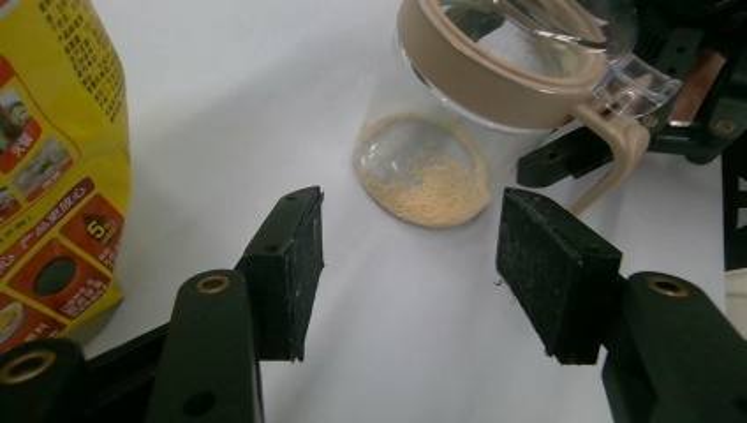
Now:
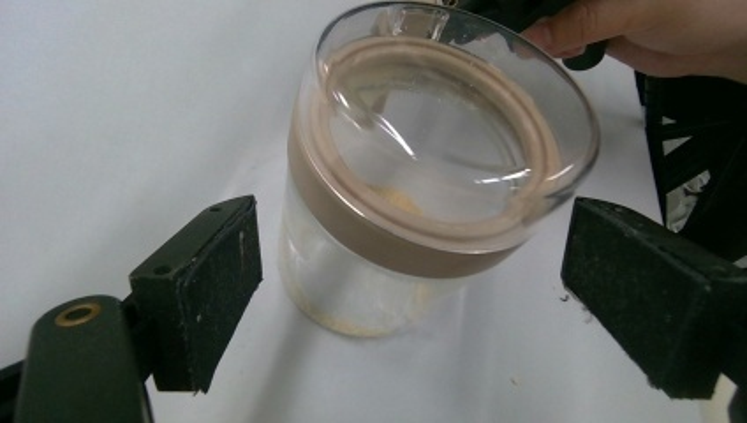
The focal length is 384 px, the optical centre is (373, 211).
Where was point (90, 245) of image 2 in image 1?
[279, 65]
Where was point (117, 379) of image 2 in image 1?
on the gripper
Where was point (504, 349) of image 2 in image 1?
hidden
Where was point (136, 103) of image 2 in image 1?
out of view
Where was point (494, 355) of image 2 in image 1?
hidden
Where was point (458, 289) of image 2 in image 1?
hidden
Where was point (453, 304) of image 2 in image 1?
hidden
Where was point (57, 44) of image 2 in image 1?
out of view
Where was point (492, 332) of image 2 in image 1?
hidden
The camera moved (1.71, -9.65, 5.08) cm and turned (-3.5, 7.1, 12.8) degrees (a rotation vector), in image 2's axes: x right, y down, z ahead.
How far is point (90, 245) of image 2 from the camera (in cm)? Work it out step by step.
Match in image 1: (279, 65)
Lens distortion: small
With the camera's turn undone = (279, 65) rotated by (3.5, -7.1, -12.8) degrees = (189, 62)
Shift in y = 62 - 245 = -183 px
Pixels from centre = 62 - 211 = -149 px
Depth = (focal length * move down - pixels from centre * move ahead) / shift = (384 * (-9.65) - (-149) * 5.08) / (-183) = (-3705.6 - (-756.92)) / (-183) = -2948.68 / (-183) = 16.1 cm
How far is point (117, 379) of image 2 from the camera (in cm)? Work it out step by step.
Match in image 1: it moves with the camera, so can't triangulate
Depth by eye ≈ 5.1 cm
